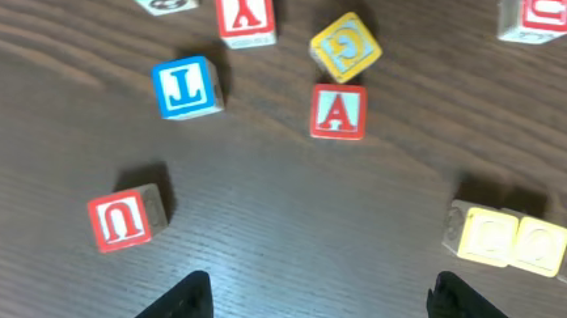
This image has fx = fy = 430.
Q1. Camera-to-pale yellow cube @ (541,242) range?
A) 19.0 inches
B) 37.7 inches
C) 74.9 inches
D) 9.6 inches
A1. D

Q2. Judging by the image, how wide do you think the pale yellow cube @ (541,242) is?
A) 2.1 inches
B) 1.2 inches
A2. B

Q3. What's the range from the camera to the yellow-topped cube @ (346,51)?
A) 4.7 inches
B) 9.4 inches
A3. B

